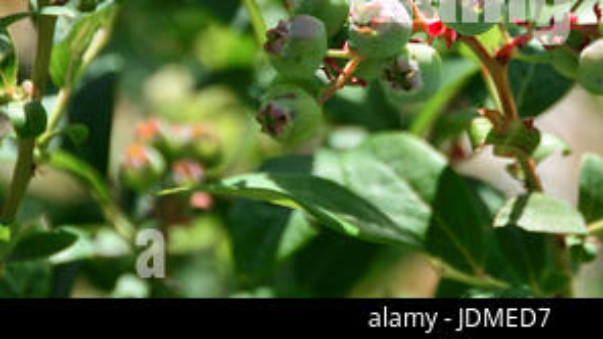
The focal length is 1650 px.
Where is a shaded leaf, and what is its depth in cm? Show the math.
Position in the image: (317, 203)
Opposite edges: (207, 186), (415, 241)
Size in the image = sqrt((415 - 207)**2 + (241 - 186)**2) = 215 px
Real size ~ 3.4 cm
Depth = focal length * real size / size in the image = 1650 * 3.4 / 215 = 26.1 cm
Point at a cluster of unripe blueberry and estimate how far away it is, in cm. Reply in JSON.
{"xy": [462, 13], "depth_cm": 23.8}
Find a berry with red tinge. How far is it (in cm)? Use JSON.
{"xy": [297, 45], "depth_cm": 23.8}
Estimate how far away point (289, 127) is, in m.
0.244
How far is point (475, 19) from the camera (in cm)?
23.8
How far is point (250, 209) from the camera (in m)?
0.305
